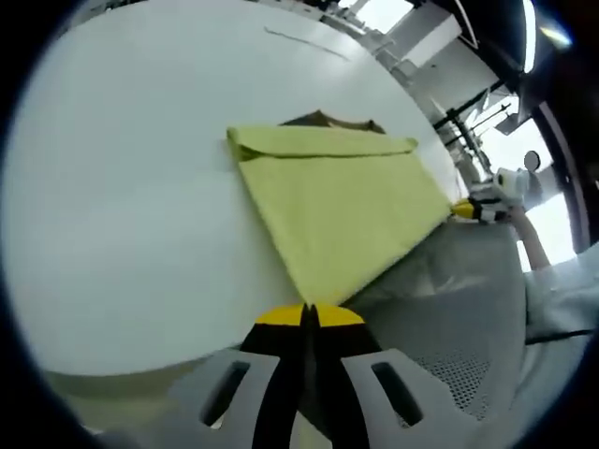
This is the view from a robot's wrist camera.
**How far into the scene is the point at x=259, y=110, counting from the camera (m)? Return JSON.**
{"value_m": 0.195}

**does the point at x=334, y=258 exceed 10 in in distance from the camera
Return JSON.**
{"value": false}

